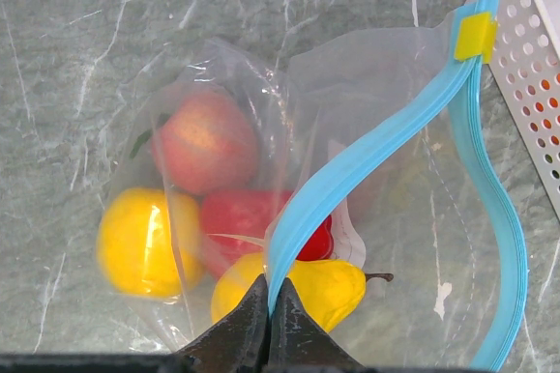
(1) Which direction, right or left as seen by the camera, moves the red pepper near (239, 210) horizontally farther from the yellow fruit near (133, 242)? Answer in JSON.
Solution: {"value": "right"}
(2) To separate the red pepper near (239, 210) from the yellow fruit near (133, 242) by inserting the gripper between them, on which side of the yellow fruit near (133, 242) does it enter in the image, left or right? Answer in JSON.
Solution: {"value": "right"}
